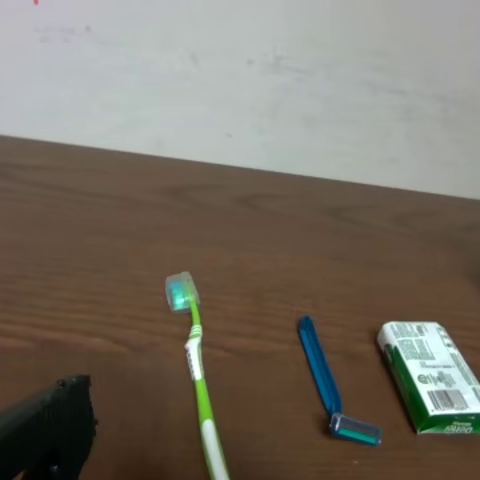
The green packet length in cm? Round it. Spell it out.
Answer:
eight centimetres
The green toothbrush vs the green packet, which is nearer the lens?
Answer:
the green packet
